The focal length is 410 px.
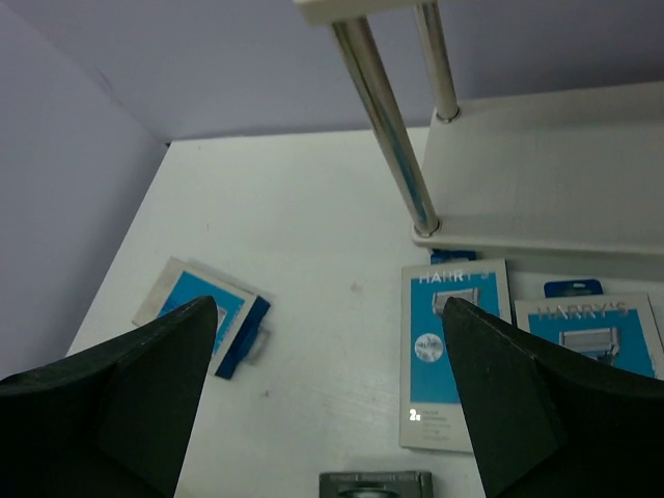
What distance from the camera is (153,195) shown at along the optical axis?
77.9 centimetres

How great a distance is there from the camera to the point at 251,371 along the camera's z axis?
526 millimetres

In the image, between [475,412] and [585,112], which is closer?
[475,412]

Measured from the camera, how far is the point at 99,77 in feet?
2.329

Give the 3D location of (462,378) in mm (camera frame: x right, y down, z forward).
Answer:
(41, 40, 125)

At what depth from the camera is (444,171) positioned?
0.473 meters

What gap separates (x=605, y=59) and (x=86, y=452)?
0.543 metres

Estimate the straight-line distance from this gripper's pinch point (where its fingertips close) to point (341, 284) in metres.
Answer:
0.384

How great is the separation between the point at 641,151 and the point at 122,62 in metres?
0.725

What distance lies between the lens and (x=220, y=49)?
0.574m

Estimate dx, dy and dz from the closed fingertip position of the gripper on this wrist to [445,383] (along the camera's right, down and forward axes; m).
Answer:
(0.116, 0.114, 0.248)

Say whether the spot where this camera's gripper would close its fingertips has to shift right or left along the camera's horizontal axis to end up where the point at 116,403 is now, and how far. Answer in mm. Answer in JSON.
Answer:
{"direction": "left", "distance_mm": 40}

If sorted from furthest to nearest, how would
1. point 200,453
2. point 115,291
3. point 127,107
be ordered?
point 127,107 → point 115,291 → point 200,453

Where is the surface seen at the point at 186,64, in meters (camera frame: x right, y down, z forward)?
(-0.221, -0.281, 0.623)

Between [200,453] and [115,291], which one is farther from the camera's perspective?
[115,291]

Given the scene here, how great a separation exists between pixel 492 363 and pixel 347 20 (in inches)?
8.12

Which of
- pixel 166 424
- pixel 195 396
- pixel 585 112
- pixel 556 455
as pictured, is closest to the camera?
pixel 556 455

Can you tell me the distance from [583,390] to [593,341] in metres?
0.365

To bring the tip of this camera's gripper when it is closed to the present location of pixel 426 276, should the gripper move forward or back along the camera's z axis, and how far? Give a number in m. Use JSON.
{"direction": "forward", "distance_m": 0.306}

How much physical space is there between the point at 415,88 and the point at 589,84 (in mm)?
200

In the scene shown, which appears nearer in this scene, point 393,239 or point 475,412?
point 475,412

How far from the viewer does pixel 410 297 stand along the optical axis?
45.2 cm

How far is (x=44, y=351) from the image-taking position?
0.685 m

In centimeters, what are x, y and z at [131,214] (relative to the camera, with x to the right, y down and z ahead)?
(-39.7, -6.7, 81.3)

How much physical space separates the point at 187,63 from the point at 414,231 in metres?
0.442

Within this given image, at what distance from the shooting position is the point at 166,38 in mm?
584

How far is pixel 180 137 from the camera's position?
0.822 m
